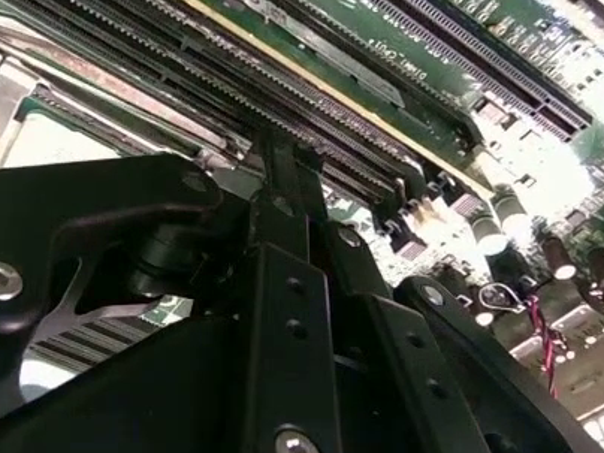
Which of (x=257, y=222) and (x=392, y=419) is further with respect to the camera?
(x=257, y=222)

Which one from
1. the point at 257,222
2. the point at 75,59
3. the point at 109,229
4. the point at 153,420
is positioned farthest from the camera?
the point at 75,59

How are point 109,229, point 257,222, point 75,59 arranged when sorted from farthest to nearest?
point 75,59, point 257,222, point 109,229

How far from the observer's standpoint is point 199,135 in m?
0.16

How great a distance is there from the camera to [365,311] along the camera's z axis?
0.10 metres

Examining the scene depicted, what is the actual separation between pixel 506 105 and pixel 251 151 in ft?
0.22

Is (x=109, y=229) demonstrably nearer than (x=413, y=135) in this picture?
Yes

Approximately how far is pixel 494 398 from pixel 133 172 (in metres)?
0.07

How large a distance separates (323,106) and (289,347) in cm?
9.0

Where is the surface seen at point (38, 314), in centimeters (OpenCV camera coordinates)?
(-3.2, 1.1, 7.0)

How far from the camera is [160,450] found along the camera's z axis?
0.07m

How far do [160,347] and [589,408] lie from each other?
15.8 centimetres

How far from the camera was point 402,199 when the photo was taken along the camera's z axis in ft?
0.55

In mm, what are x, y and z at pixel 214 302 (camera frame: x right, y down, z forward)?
(-16, 14, 106)

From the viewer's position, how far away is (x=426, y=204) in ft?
0.54

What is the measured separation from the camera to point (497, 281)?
0.19m

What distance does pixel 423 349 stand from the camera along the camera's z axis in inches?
3.72

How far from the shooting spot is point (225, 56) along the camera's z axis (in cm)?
14.2

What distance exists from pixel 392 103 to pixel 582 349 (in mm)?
110

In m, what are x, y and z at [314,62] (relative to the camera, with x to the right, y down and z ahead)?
(0.003, -0.040, 0.142)

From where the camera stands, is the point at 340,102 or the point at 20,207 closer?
the point at 20,207

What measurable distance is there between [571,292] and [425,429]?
0.435ft

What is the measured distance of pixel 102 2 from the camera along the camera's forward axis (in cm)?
13.2
